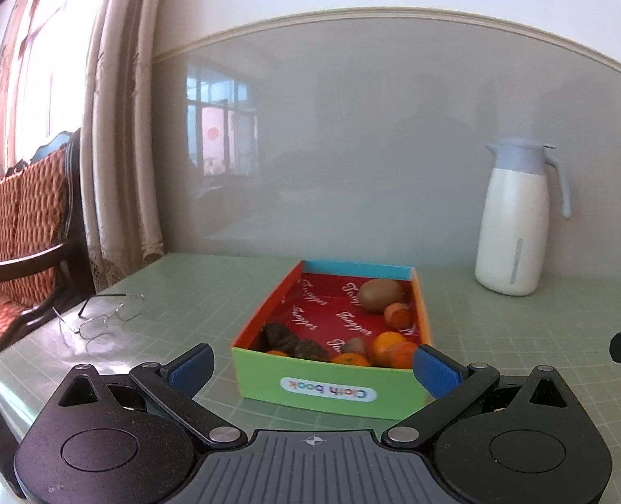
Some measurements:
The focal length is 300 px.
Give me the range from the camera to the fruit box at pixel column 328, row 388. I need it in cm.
22.5
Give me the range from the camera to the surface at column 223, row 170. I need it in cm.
66.8
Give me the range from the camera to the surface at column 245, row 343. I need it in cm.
26.7
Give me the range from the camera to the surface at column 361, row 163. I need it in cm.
58.4
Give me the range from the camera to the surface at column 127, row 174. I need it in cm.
65.6
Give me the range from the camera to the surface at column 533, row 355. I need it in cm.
28.5
